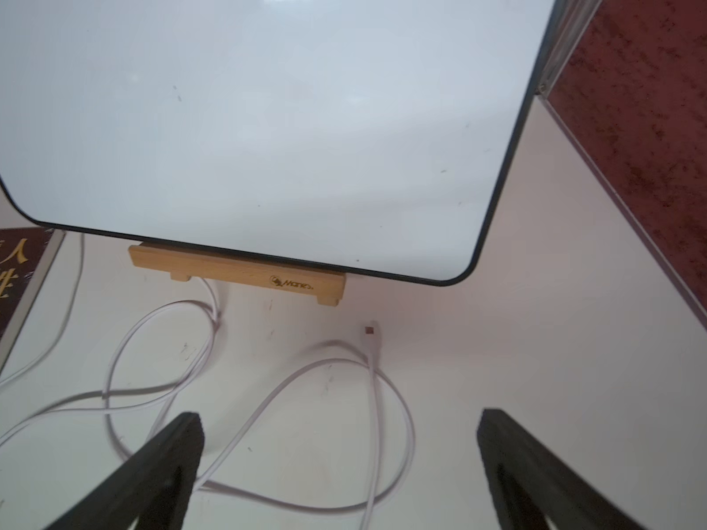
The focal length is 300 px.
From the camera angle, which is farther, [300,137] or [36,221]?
[36,221]

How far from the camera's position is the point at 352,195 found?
0.216m

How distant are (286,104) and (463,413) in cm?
25.6

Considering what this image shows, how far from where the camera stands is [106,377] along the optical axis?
253 mm

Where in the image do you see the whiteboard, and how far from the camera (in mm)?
(239, 115), 197 mm

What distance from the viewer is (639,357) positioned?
27.7cm

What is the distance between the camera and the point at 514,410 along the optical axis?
0.830 feet

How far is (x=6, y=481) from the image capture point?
0.218m

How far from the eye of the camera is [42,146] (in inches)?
8.85

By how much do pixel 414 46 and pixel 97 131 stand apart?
234 millimetres

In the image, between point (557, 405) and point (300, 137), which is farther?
point (557, 405)

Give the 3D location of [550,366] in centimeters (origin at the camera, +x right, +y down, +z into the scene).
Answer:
(17.0, 8.2, 27.1)

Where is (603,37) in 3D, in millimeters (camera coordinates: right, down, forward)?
(333, -285, 415)

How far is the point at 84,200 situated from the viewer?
0.246 m

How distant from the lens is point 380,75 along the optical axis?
176 mm

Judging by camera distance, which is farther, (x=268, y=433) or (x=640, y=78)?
(x=640, y=78)

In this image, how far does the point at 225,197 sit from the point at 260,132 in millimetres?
58

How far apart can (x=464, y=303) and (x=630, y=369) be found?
142 millimetres
